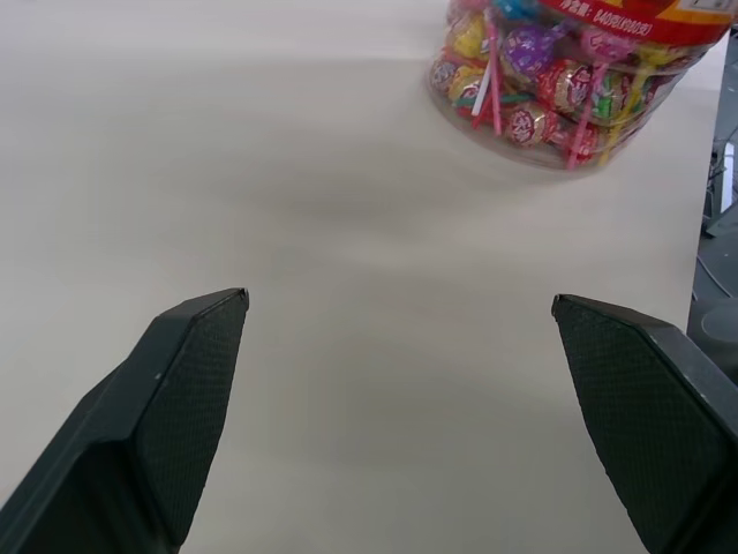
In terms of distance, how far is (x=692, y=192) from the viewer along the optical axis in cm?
28.1

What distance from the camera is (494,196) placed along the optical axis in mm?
236

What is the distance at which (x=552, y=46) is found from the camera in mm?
218

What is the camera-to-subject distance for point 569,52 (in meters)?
0.216

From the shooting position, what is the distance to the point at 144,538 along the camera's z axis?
0.205ft

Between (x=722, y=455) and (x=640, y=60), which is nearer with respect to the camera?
(x=722, y=455)

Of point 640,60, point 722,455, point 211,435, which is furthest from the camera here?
point 640,60

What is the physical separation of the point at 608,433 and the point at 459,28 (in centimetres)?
24.3

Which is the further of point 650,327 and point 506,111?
point 506,111

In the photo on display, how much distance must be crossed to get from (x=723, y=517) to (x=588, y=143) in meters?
0.232

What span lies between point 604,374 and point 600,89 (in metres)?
0.195

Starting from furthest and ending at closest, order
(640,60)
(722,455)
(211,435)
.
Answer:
(640,60) > (211,435) > (722,455)

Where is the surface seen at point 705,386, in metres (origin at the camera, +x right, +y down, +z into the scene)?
(0.047, 0.015, 0.062)

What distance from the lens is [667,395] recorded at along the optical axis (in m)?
0.065

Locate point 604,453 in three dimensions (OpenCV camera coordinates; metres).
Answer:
(0.041, 0.031, 0.079)

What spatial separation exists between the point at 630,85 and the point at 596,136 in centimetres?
3.2

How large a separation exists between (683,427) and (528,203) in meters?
0.191

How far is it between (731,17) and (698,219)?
4.46 inches

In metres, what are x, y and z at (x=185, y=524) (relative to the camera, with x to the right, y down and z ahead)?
(-0.028, 0.038, 0.069)

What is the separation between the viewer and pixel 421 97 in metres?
0.280

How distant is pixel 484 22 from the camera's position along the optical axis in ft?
0.773

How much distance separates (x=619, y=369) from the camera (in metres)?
0.076

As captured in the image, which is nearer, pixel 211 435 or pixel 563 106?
pixel 211 435
